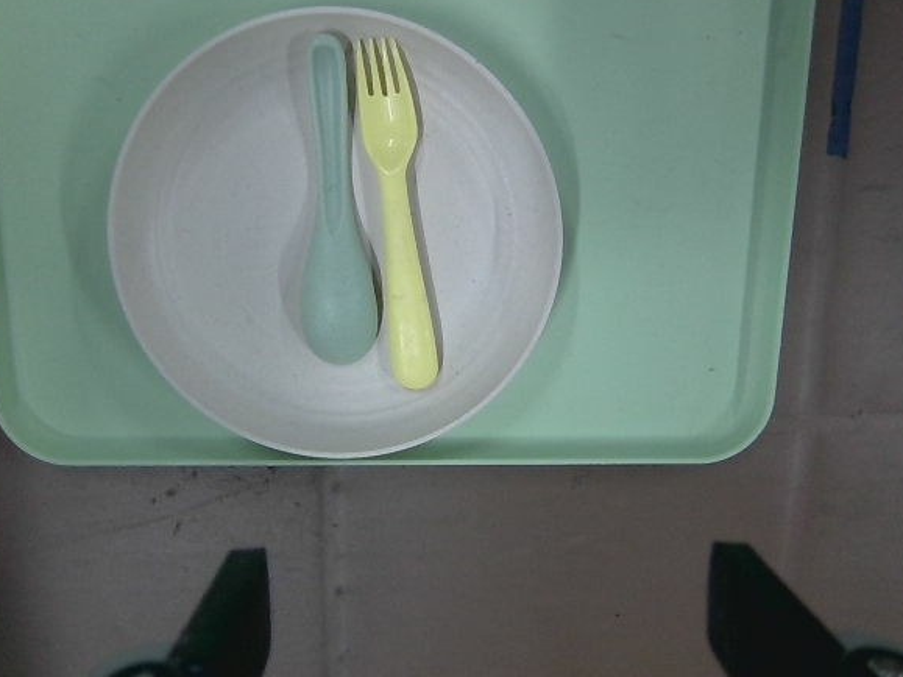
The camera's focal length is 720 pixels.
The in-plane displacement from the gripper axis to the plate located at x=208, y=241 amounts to 11.6 cm to the left and 6.9 cm up.
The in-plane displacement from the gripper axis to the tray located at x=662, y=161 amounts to 9.4 cm to the right and 10.6 cm up.
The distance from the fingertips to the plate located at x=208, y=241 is 22.4 cm.
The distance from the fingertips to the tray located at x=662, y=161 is 23.8 cm.
